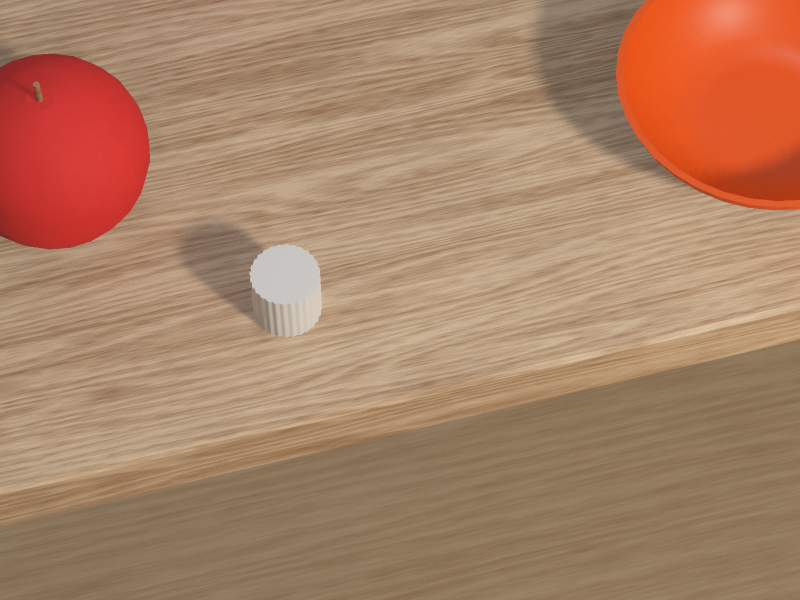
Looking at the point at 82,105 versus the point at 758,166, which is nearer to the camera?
the point at 82,105

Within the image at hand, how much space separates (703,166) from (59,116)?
0.870 feet

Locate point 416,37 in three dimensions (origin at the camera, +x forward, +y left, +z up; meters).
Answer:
(1.036, -0.007, 0.113)

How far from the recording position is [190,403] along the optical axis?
0.946m

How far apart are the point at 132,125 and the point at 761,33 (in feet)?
0.900

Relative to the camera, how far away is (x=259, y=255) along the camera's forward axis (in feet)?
3.118

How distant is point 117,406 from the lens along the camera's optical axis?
946mm

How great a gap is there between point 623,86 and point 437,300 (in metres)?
0.116

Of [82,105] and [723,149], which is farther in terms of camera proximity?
[723,149]

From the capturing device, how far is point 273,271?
0.947 meters

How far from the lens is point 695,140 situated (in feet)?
3.294

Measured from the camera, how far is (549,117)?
1015mm

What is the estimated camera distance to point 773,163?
39.29 inches

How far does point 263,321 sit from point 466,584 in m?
0.673

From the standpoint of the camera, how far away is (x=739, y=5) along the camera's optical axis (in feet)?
3.359

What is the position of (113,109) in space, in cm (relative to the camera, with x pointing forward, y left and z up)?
(94.1, 11.2, 7.4)

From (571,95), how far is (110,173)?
0.206 metres

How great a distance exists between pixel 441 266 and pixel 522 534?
664mm

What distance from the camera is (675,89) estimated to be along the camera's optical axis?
1.014 m

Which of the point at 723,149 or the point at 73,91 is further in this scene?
the point at 723,149

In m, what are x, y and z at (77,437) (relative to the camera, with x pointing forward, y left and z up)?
(0.939, 0.125, -0.053)
